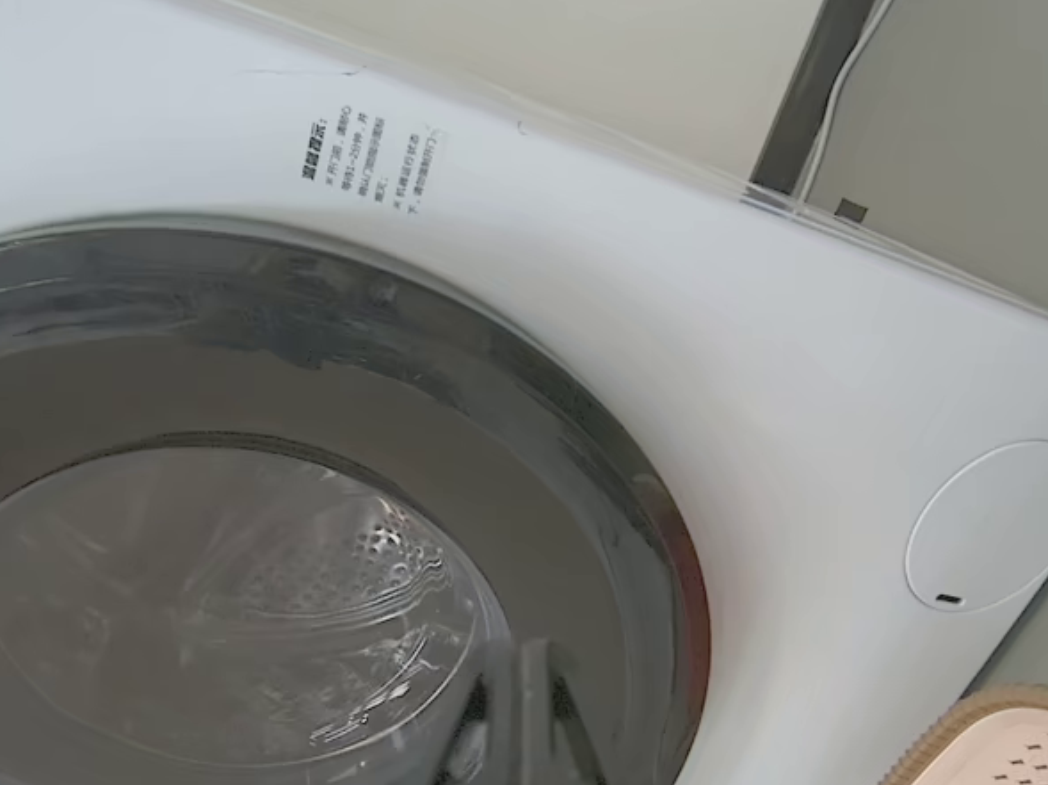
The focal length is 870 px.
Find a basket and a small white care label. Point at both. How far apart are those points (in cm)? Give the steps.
Basket: at (1020, 753), depth ≈ 40.2 cm
Small white care label: at (372, 152), depth ≈ 32.2 cm
Offset in the image plane ≈ 37.8 cm
Depth offset = 40.2 − 32.2 = 8.0 cm
Distance = √(offset in the image plane² + depth offset²) = √(37.8² + 8.0²) = 38.6 cm
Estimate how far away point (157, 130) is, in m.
0.31
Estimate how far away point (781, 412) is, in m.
0.39
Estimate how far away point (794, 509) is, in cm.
42.2
